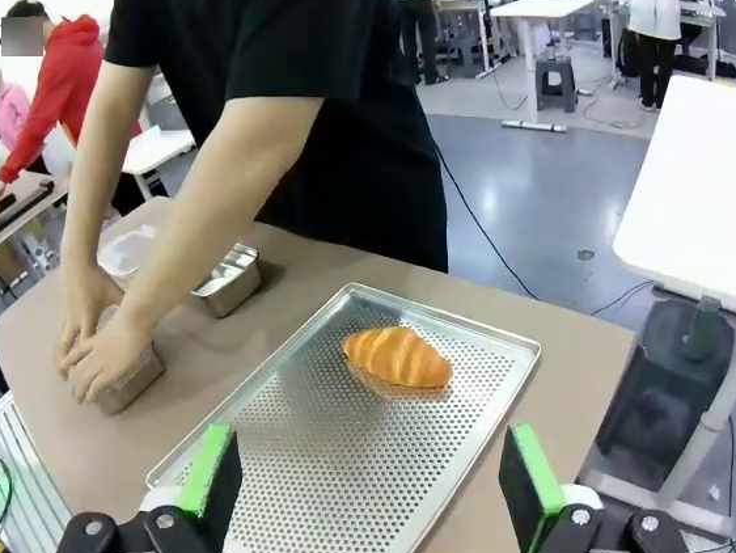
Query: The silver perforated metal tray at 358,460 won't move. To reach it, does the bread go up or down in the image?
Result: Down
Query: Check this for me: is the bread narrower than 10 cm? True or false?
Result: True
